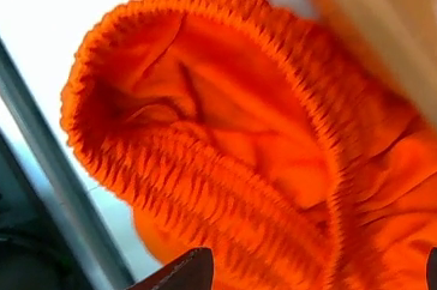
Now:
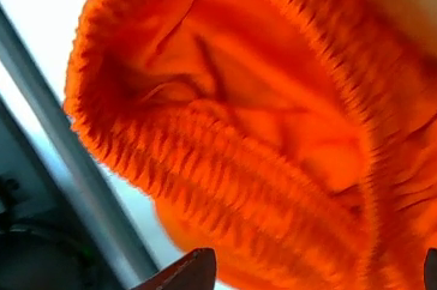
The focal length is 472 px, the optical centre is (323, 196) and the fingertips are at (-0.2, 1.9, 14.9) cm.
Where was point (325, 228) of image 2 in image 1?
[294, 241]
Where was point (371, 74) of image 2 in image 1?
[339, 104]
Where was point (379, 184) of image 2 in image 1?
[344, 202]
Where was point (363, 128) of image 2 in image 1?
[331, 152]
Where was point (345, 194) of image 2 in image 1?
[312, 211]
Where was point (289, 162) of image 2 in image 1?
[263, 180]
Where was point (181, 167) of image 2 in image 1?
[164, 182]
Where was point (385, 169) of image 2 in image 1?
[350, 188]
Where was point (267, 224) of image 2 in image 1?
[241, 236]
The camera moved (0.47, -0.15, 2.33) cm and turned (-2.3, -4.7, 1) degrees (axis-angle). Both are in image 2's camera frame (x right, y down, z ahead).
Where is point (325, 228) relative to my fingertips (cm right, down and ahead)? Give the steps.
Match in image 1: (294, 241)
Lens distortion: small
Without the rotation = (294, 241) rotated by (2.3, 4.7, -1) degrees = (333, 222)
Shift in x = 333 - 325 = 8 px, too small to triangulate
Depth by eye ≈ 23.5 cm
Right of the camera = (x - centre x) * depth / focal length = (325 - 323) * 23.5 / 472 = 0.1 cm
Down from the camera = (y - centre y) * depth / focal length = (228 - 196) * 23.5 / 472 = 1.6 cm
Offset = (right, down, depth) - fingertips = (0.1, 1.6, 23.5) - (-0.2, 1.9, 14.9) = (0.3, -0.3, 8.6) cm
Would closing now pinch that exact spot? no
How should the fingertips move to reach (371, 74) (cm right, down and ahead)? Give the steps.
Match in image 1: (339, 104)
Lens distortion: small
Without the rotation = (339, 104) rotated by (2.3, 4.7, -1) degrees = (376, 83)
Shift in y = 83 - 74 = 9 px, too small to triangulate
Depth by eye ≈ 18.7 cm
Right of the camera = (x - centre x) * depth / focal length = (371 - 323) * 18.7 / 472 = 1.9 cm
Down from the camera = (y - centre y) * depth / focal length = (74 - 196) * 18.7 / 472 = -4.8 cm
Offset = (right, down, depth) - fingertips = (1.9, -4.8, 18.7) - (-0.2, 1.9, 14.9) = (2.1, -6.7, 3.8) cm
Would closing now pinch that exact spot? no
